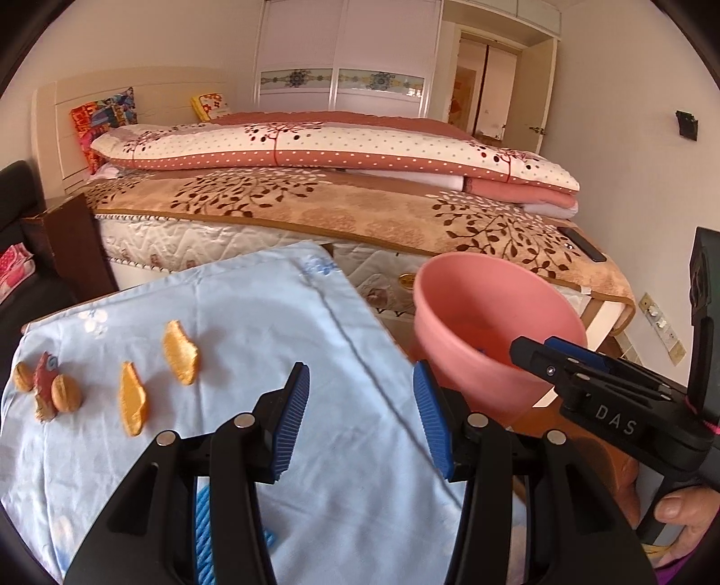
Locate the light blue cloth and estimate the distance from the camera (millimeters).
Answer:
(252, 342), 244 millimeters

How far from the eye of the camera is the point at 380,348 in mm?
247

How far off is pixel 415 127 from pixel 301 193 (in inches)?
38.78

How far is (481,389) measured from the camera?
226 mm

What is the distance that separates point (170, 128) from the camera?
2.898 feet

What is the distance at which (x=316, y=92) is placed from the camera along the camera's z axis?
6.878ft

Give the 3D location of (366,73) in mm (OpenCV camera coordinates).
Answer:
(48, -2038, 1923)

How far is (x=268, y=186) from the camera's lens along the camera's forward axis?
0.55 meters

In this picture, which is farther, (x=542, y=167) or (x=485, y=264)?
(x=542, y=167)

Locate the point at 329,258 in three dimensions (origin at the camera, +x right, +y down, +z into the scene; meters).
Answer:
(-0.040, -0.048, 0.344)

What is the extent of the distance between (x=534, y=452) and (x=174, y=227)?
72.6 centimetres

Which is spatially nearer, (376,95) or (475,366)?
(475,366)

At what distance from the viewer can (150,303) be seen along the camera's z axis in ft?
0.82

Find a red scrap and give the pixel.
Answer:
[45, 380]

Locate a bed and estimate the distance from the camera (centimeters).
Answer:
(342, 212), 49.3 centimeters

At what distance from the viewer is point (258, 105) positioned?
2207 mm

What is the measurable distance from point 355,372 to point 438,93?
287.1 cm

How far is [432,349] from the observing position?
0.26 m

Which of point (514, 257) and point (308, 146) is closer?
point (514, 257)

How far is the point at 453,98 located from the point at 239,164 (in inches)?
127.99
